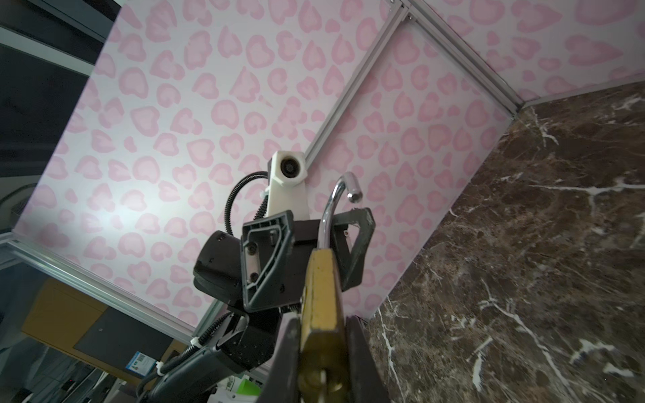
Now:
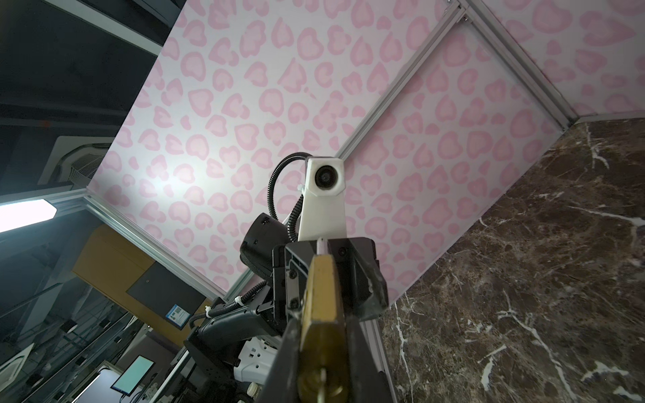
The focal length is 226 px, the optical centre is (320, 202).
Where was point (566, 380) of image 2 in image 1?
[556, 365]
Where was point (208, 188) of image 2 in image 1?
[162, 214]
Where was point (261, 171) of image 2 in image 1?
[221, 188]
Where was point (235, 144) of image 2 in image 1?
[189, 162]
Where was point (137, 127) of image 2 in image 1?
[72, 155]
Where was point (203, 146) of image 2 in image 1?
[152, 169]
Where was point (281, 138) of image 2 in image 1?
[239, 150]
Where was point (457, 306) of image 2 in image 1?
[439, 302]
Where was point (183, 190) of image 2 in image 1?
[134, 220]
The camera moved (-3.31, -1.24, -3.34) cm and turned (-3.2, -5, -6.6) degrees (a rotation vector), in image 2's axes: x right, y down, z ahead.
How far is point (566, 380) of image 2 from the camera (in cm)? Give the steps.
Match in image 1: (556, 365)
Lens distortion: small, but non-square pixels can throw off triangulation
Depth by eye ~ 30.2 cm
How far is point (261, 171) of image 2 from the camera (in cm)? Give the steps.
Match in image 1: (221, 188)
Lens distortion: small
Corrected for the turn = (221, 188) rotated by (3.2, 5, 6.6) degrees = (246, 166)
Parallax in x = 246 - 261 = -15 px
Pixels from centre = 246 - 320 = -74 px
Depth = (focal length * move right - pixels from centre * move ahead) / parallax = (226 * (-3.31) - (-74) * (-3.34)) / (-15) = (-748.06 - 247.16) / (-15) = -995.22 / (-15) = 66.3 cm
